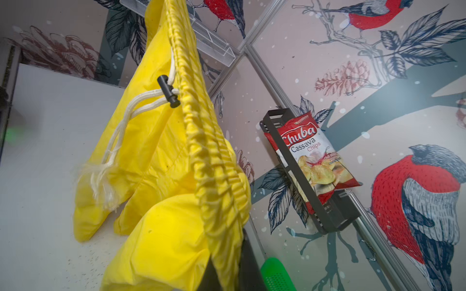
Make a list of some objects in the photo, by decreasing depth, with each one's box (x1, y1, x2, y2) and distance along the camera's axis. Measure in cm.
- white wire rack: [120, 0, 236, 67]; 69.8 cm
- green perforated plastic object: [261, 258, 296, 291]; 59.4 cm
- red chips bag: [265, 112, 360, 214]; 50.6 cm
- black plastic basket: [260, 108, 360, 234]; 50.5 cm

